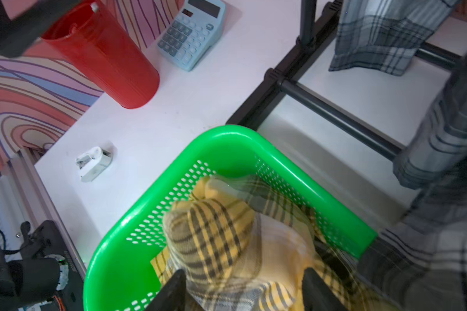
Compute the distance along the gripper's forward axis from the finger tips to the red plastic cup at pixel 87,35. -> 27.1 cm
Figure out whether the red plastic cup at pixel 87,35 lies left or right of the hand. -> left
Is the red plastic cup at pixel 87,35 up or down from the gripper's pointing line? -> up
